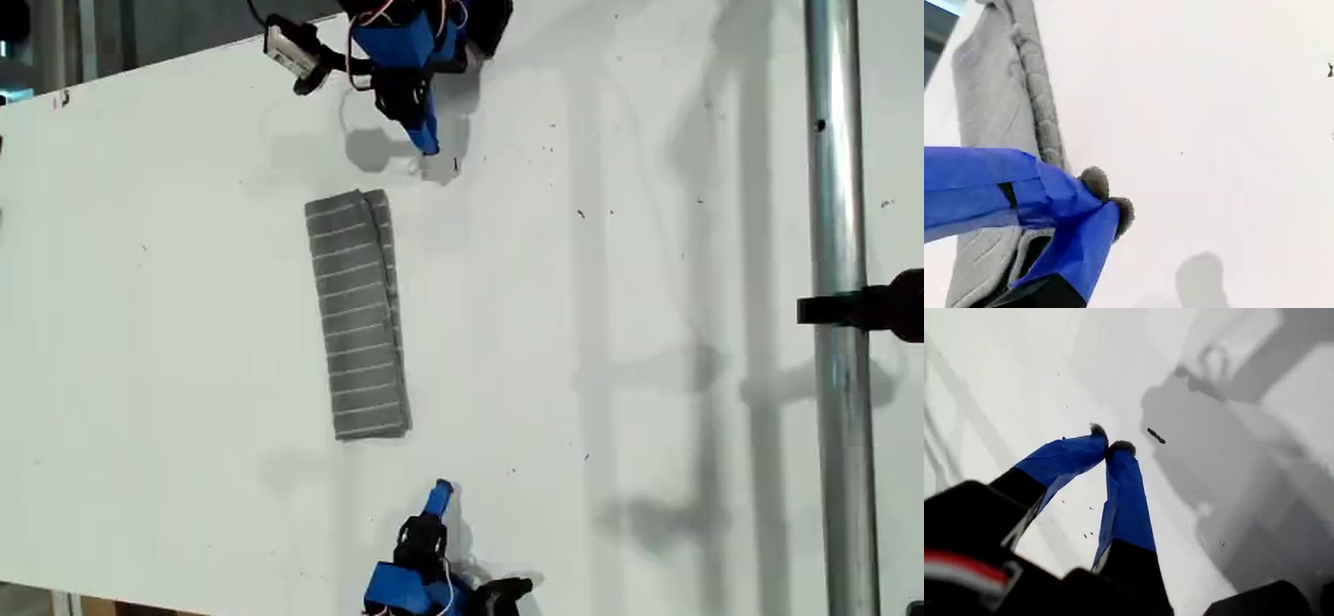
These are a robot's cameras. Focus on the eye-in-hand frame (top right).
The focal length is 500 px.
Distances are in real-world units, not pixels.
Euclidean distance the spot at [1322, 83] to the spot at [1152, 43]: 9.8 cm
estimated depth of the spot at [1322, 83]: 13.7 cm
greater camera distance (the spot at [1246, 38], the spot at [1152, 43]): The spot at [1152, 43]
